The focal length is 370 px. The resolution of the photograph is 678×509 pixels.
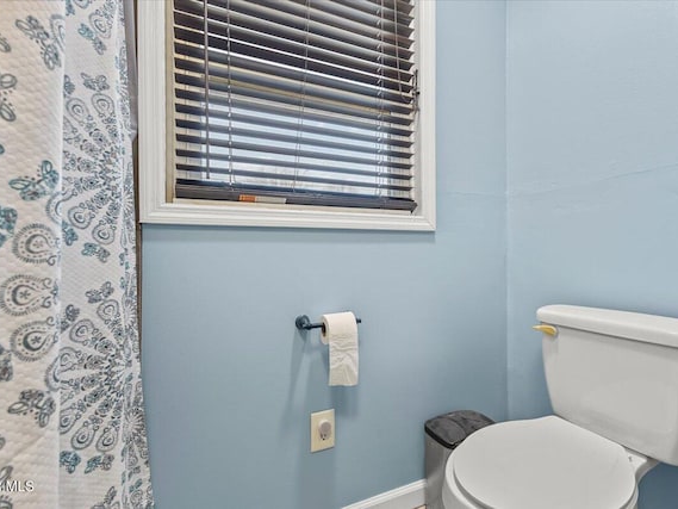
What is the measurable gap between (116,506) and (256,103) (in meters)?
1.01

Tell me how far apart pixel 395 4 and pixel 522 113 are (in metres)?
0.62

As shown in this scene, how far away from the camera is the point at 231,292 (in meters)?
1.04

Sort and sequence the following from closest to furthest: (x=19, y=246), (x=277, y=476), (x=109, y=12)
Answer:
1. (x=19, y=246)
2. (x=109, y=12)
3. (x=277, y=476)

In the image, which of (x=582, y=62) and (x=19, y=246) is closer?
(x=19, y=246)

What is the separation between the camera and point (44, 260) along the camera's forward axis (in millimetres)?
432

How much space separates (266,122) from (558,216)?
3.38 feet

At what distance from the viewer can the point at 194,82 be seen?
1035 mm

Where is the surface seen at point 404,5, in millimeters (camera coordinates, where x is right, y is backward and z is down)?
(235, -1301, -886)

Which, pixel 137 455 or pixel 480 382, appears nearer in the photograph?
pixel 137 455

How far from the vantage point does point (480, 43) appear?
1.41 meters

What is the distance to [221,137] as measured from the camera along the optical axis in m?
1.07

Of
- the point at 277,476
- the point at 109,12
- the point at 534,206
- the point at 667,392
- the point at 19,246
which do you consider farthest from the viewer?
the point at 534,206

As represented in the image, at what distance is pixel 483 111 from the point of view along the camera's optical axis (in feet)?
4.62

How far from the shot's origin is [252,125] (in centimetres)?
111

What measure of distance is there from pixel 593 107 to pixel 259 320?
4.08ft

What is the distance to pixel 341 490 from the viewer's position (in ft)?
3.84

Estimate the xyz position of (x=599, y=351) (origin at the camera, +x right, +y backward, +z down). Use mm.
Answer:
(705, -968, 260)

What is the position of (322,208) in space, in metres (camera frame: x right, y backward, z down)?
(-0.05, -1.18, -0.15)

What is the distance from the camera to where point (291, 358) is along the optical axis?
111cm

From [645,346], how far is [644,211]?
1.33 feet

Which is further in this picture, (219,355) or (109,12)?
(219,355)

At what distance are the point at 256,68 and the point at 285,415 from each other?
3.38 ft
